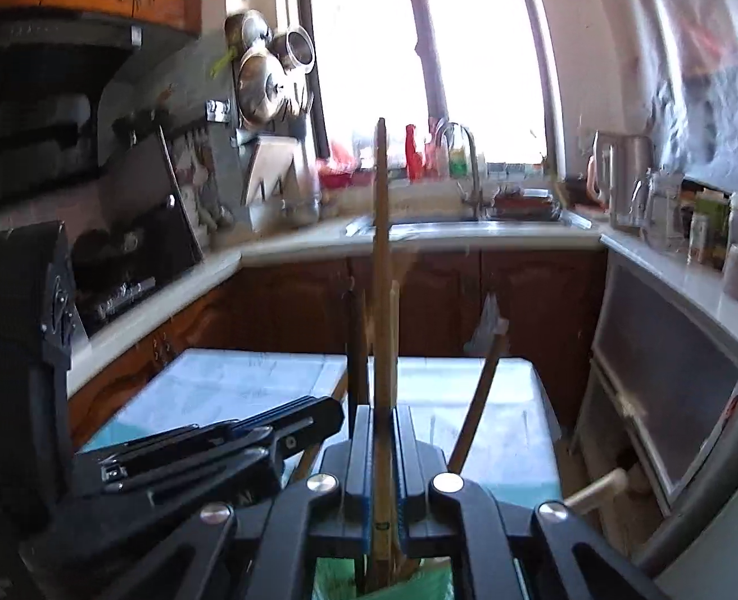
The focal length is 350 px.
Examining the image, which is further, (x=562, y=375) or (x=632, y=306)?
(x=562, y=375)

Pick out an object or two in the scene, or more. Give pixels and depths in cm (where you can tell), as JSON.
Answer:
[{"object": "sink", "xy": [464, 225], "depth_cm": 94.1}, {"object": "tall wooden utensil handle", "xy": [380, 253]}, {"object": "stove", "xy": [116, 276], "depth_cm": 74.2}]

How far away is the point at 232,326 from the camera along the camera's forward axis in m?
0.968

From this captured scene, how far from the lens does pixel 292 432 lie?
136 mm

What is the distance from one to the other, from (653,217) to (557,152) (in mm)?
733

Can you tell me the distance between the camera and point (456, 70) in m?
1.249

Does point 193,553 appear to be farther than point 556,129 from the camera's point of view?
No

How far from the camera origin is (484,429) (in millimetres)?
368

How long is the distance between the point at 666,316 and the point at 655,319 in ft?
0.141

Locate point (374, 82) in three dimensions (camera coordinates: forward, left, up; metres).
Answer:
(1.349, -0.015, 0.995)

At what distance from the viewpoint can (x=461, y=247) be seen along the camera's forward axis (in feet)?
2.854

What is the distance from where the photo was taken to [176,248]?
897 millimetres

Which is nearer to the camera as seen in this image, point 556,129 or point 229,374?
point 229,374

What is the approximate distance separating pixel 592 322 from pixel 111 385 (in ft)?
3.977

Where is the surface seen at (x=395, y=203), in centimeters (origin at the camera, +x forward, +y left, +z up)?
(138.4, -10.9, 39.9)

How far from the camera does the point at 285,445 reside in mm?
128

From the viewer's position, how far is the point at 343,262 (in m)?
0.949

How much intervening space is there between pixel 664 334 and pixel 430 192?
1032 mm
